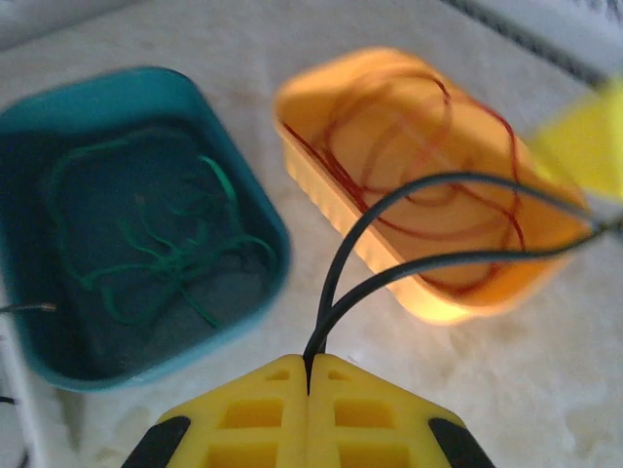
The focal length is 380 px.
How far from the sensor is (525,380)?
0.275 metres

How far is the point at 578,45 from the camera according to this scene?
0.498 m

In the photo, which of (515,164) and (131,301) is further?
(515,164)

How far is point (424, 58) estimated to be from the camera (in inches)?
18.09

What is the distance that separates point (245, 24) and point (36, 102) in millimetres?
270

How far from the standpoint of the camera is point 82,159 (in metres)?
0.340

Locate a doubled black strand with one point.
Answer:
(457, 258)

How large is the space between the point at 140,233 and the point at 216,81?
0.198 m

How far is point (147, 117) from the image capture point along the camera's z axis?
347 millimetres

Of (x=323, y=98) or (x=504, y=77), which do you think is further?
(x=504, y=77)

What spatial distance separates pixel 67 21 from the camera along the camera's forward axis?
0.449m

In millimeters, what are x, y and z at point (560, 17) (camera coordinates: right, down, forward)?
(335, -288, 497)

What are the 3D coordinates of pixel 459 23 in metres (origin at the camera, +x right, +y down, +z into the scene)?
(0.205, -0.281, 0.500)

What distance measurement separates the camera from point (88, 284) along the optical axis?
28.5cm

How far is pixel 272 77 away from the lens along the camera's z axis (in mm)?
423

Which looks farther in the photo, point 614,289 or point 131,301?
point 614,289

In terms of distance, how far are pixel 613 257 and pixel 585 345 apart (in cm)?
9.5

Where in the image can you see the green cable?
(165, 258)

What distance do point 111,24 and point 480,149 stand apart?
1.435 feet

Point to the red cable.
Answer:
[327, 165]
